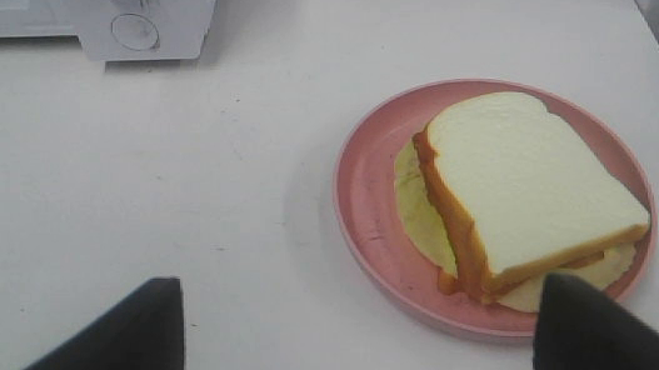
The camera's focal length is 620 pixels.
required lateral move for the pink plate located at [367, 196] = right
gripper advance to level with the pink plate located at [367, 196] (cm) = 30.2
